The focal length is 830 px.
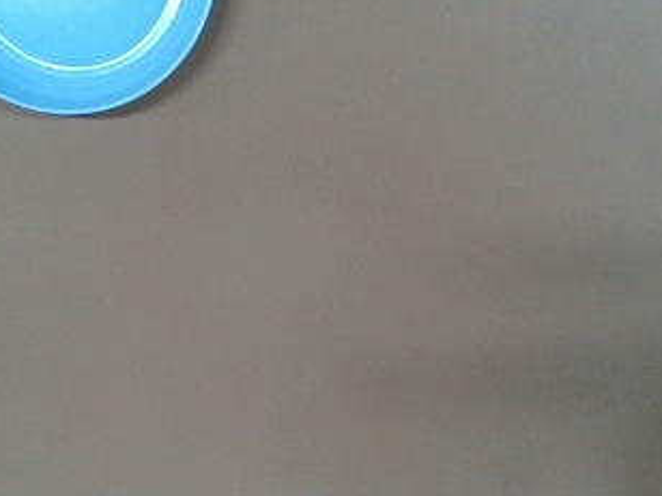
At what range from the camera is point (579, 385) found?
0.638 m

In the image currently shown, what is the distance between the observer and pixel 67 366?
0.609 meters

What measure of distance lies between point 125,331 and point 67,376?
0.058 meters

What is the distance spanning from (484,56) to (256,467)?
34.5cm

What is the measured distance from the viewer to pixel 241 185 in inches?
23.01

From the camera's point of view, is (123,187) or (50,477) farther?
(50,477)

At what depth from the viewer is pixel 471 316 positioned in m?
0.619

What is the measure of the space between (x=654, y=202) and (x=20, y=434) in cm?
49.9

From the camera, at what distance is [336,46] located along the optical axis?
1.858 ft

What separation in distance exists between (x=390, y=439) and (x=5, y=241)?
32.2cm

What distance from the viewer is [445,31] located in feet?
1.866

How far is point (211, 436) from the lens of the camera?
0.629 metres

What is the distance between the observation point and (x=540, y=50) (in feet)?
1.891

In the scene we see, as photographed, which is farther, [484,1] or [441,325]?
[441,325]

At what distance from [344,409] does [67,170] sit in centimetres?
26.9

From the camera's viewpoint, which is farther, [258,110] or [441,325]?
[441,325]

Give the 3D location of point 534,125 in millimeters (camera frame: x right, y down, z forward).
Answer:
(139, -85, 588)

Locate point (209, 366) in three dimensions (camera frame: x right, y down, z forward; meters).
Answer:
(-0.091, 0.088, 0.615)

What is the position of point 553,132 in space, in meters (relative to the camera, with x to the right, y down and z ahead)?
(0.153, -0.080, 0.590)

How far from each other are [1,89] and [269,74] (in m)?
0.181

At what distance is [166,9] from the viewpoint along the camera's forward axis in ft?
1.789
